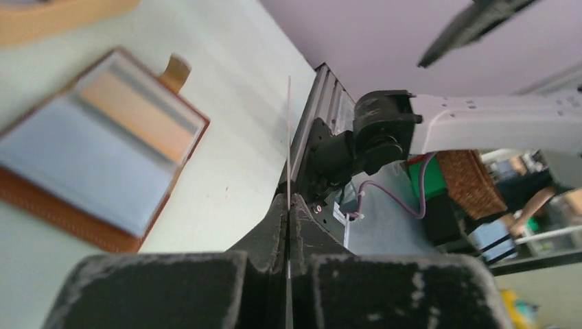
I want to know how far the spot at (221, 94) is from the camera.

34.8 centimeters

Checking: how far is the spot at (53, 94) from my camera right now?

20.6 centimeters

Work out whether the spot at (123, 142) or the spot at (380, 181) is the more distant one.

the spot at (380, 181)

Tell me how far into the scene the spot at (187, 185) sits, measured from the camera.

26.1 centimeters

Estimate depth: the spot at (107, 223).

19.4 centimeters

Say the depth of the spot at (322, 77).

61.5 centimeters

